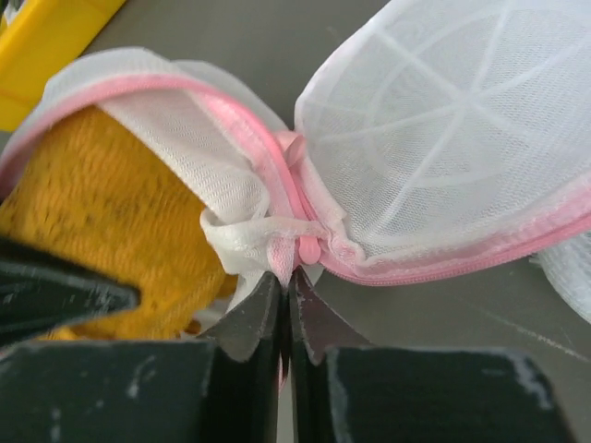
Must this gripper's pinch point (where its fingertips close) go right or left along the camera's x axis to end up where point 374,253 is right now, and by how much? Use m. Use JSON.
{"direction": "right", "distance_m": 0.039}

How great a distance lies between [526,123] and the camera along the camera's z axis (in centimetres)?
16.1

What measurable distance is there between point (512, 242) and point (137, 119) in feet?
0.487

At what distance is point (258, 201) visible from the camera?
5.37 inches

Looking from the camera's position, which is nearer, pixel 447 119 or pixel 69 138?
pixel 69 138

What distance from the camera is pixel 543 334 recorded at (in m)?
0.189

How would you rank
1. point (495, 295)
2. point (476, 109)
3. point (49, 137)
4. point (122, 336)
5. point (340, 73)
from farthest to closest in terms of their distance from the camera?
point (340, 73) > point (495, 295) > point (476, 109) > point (122, 336) > point (49, 137)

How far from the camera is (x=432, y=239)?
157mm

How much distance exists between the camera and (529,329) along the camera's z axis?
19.2 cm

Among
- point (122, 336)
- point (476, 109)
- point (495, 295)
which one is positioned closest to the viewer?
point (122, 336)

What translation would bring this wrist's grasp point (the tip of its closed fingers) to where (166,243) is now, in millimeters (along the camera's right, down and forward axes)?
(-50, -12, 0)

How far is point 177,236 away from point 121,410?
4.98 inches

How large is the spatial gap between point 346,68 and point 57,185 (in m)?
0.171

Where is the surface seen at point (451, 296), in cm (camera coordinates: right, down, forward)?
(9.0, 4.2, 20.8)

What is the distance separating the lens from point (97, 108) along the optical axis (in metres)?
0.127

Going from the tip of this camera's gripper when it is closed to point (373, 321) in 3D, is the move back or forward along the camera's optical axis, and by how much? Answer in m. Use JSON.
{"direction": "forward", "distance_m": 0.075}

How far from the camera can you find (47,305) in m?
0.132

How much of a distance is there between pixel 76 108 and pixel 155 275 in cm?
6.9

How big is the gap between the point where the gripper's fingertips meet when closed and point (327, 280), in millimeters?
94

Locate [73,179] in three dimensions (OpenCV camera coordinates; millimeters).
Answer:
(-79, -16, 128)

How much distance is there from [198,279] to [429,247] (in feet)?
0.335

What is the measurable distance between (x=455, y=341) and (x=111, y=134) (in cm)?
20.1

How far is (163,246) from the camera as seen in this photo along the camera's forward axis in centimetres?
14.9

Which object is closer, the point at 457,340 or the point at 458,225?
the point at 458,225

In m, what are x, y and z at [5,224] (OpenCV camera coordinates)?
(-0.099, 0.000, 0.122)

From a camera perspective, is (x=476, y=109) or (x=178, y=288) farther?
(x=476, y=109)

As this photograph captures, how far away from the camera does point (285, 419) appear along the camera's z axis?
0.791 ft
